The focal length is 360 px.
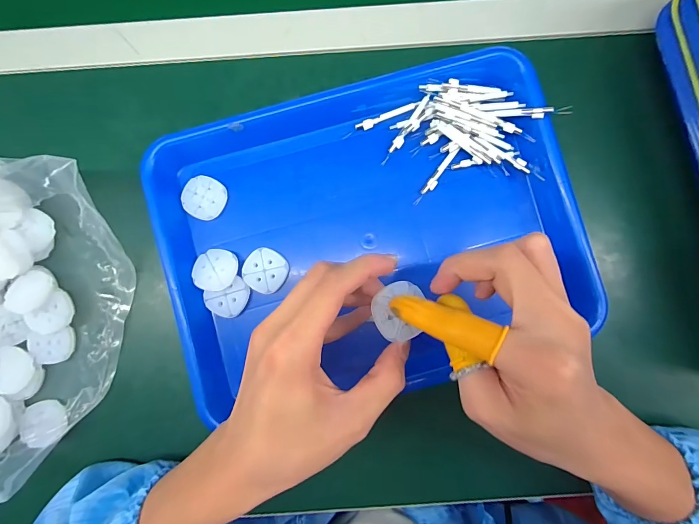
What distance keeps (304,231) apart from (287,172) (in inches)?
2.07

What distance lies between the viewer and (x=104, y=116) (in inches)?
12.59

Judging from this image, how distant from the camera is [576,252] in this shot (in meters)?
0.289

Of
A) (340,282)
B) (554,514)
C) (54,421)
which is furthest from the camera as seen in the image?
(554,514)

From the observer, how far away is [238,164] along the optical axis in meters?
0.314

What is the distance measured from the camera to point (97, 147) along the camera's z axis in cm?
31.8

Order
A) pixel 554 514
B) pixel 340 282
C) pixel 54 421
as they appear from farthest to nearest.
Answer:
pixel 554 514 → pixel 54 421 → pixel 340 282

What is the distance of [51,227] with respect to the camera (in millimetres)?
305

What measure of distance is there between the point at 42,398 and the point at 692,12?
606mm

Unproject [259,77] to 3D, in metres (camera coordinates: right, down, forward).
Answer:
(-0.079, -0.161, 0.317)

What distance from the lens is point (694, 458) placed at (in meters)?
0.238

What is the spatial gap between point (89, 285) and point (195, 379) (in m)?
0.131

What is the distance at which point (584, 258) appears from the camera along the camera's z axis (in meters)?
0.287

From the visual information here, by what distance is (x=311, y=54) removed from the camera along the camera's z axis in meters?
0.315

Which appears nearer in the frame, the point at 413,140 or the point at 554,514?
the point at 413,140

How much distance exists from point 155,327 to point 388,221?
221 millimetres

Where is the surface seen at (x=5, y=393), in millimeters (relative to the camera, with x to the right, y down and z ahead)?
(-283, 108, 297)

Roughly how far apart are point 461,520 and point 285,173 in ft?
1.259

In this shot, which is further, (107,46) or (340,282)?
(107,46)

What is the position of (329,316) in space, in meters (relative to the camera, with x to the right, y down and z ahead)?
(-0.011, 0.029, 0.192)

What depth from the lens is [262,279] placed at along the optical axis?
0.299 metres

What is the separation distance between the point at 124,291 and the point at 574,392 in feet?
1.093

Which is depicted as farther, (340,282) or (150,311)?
(150,311)
